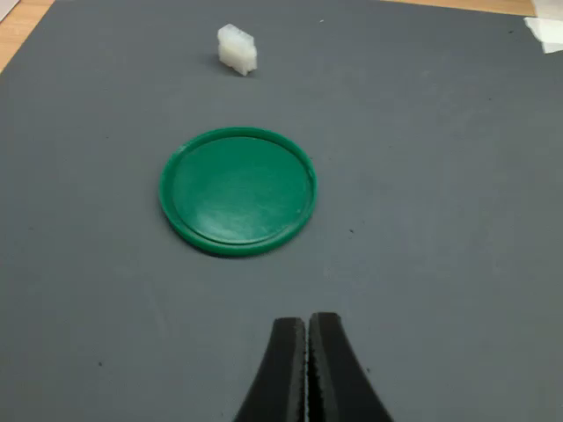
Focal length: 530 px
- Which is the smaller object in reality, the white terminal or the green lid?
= white terminal
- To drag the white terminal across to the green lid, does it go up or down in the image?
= down
